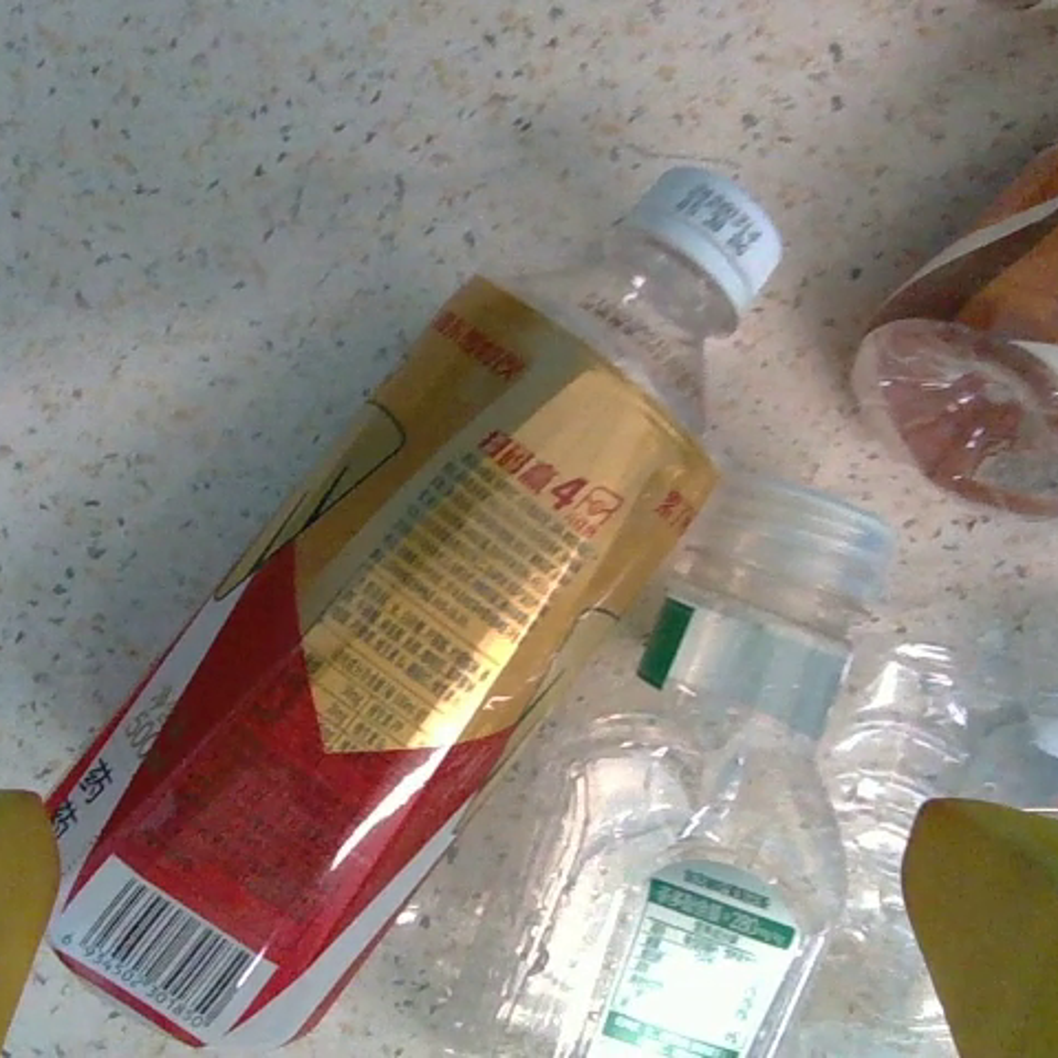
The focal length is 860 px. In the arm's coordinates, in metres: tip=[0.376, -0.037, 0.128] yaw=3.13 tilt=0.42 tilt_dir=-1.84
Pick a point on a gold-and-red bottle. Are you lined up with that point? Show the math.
Gold-and-red bottle: at (402, 730)
Going straight down, the gripper lands at: (444, 714)
Error right in the picture: about -0.007 m
Error up in the picture: about -0.003 m
Picture right, in the arm's axes = (cos(yaw), sin(yaw)) = (cos(3.13), sin(3.13)) = (-1.000, 0.012)
Picture up, in the arm's axes = (-sin(yaw), cos(yaw)) = (-0.012, -1.000)
Move = error right * picture right + error up * picture up = -0.007 * (-1.000, 0.012) + (-0.003) * (-0.012, -1.000) = (0.007, 0.003) m
New position = tip + move = (0.376, -0.037) + (0.007, 0.003) = (0.383, -0.034) m
Length of the move = sqrt(0.007^2 + 0.003^2) = 0.008 m
Lined up (within 0.02 m)? 0.008 < 0.02, so yes
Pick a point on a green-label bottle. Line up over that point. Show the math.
Green-label bottle: at (730, 884)
Going straight down, the gripper lands at: (444, 714)
Error right in the picture: about 0.054 m
Error up in the picture: about -0.037 m
Picture right, in the arm's axes = (cos(yaw), sin(yaw)) = (cos(3.13), sin(3.13)) = (-1.000, 0.012)
Picture up, in the arm's axes = (-sin(yaw), cos(yaw)) = (-0.012, -1.000)
Move = error right * picture right + error up * picture up = 0.054 * (-1.000, 0.012) + (-0.037) * (-0.012, -1.000) = (-0.054, 0.038) m
New position = tip + move = (0.376, -0.037) + (-0.054, 0.038) = (0.322, 0.001) m
Length of the move = sqrt((-0.054)^2 + 0.038^2) = 0.066 m
Lined up before moving (within 0.02 m)? 0.066 >= 0.02, so no
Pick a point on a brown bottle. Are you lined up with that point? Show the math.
Brown bottle: at (1039, 331)
Going straight down, the gripper lands at: (444, 714)
Error right in the picture: about 0.106 m
Error up in the picture: about 0.064 m
Picture right, in the arm's axes = (cos(yaw), sin(yaw)) = (cos(3.13), sin(3.13)) = (-1.000, 0.012)
Picture up, in the arm's axes = (-sin(yaw), cos(yaw)) = (-0.012, -1.000)
Move = error right * picture right + error up * picture up = 0.106 * (-1.000, 0.012) + 0.064 * (-0.012, -1.000) = (-0.107, -0.063) m
New position = tip + move = (0.376, -0.037) + (-0.107, -0.063) = (0.269, -0.100) m
Length of the move = sqrt((-0.107)^2 + (-0.063)^2) = 0.124 m
Lined up (within 0.02 m)? 0.124 >= 0.02, so no
